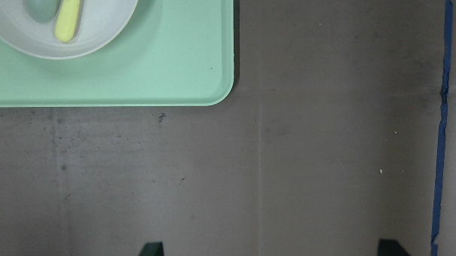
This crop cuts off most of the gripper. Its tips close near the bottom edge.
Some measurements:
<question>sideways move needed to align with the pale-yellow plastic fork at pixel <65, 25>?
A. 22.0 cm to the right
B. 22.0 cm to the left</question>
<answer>B. 22.0 cm to the left</answer>
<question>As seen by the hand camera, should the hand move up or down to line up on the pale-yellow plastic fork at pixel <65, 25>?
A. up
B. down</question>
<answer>A. up</answer>
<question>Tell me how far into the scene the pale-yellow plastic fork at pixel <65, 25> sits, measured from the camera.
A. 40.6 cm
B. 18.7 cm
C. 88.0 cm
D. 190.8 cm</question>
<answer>A. 40.6 cm</answer>
